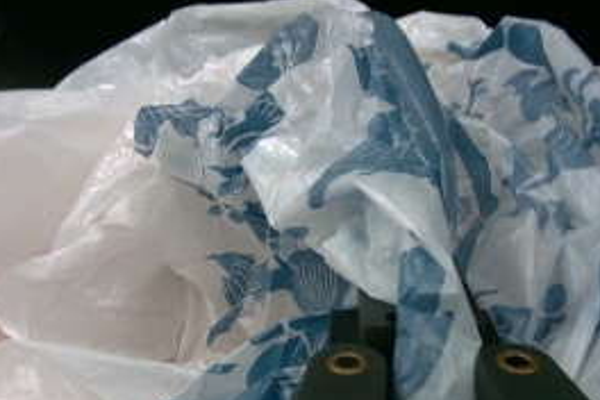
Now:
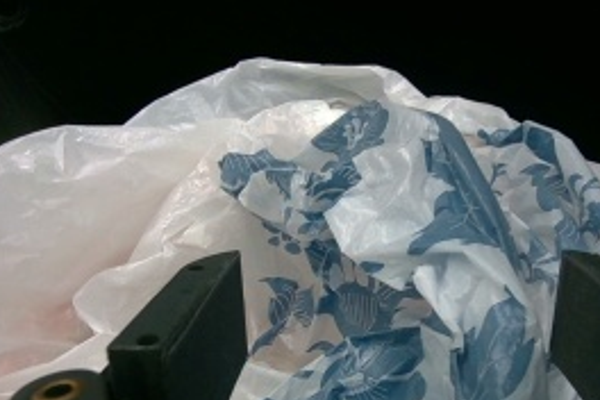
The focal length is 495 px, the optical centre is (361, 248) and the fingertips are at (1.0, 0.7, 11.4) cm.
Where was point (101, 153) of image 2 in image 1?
out of view
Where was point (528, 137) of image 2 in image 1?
[510, 40]
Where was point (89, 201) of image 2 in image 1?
out of view
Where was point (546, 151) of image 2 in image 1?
[534, 52]
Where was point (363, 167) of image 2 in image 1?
[284, 98]
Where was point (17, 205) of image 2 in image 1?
out of view
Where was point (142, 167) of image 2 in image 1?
[51, 137]
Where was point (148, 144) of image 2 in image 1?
[54, 109]
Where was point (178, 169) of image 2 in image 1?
[103, 137]
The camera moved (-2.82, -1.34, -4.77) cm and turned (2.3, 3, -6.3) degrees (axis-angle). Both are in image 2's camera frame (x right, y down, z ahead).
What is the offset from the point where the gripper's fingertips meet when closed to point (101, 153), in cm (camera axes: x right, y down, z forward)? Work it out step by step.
Same point in image 1: out of view, so can't triangulate
Depth by eye: about 25.2 cm
Right of the camera: about -13.4 cm
Down from the camera: about -4.9 cm
Offset = (right, down, depth) - fingertips = (-13.4, -4.9, 25.2) - (1.0, 0.7, 11.4) = (-14.4, -5.6, 13.8) cm
Between the fingers? no
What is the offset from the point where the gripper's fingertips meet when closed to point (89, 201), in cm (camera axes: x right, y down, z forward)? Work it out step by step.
Same point in image 1: out of view, so can't triangulate
Depth by eye: about 24.7 cm
Right of the camera = (x - centre x) * depth / focal length = (89 - 361) * 24.7 / 495 = -13.6 cm
Down from the camera = (y - centre y) * depth / focal length = (201 - 248) * 24.7 / 495 = -2.3 cm
Offset = (right, down, depth) - fingertips = (-13.6, -2.3, 24.7) - (1.0, 0.7, 11.4) = (-14.6, -3.0, 13.3) cm
Between the fingers? no
